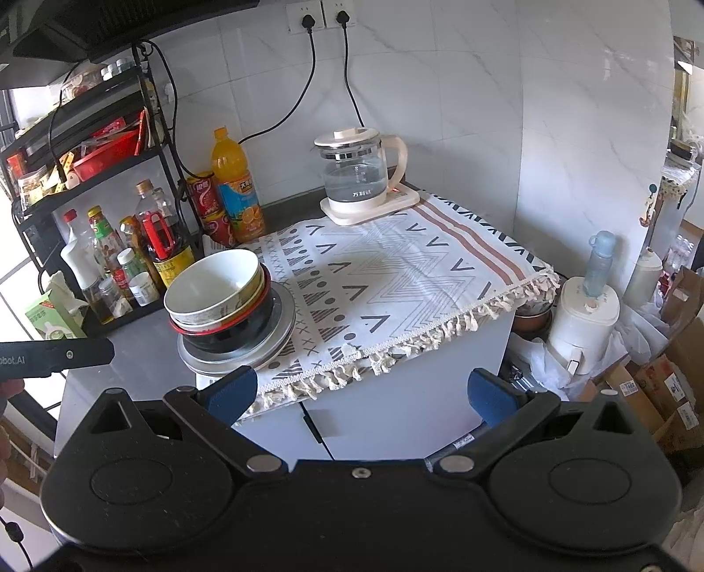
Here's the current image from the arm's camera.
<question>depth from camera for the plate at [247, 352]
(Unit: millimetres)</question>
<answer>426 millimetres.</answer>
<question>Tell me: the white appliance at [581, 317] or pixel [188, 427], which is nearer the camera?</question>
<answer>Pixel [188, 427].</answer>
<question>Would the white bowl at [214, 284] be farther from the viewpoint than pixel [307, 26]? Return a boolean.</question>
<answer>False</answer>
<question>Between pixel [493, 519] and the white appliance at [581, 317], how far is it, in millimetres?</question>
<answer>941 millimetres.</answer>
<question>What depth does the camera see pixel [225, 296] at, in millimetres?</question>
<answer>497 millimetres.</answer>
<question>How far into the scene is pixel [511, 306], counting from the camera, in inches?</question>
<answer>20.7 inches.</answer>
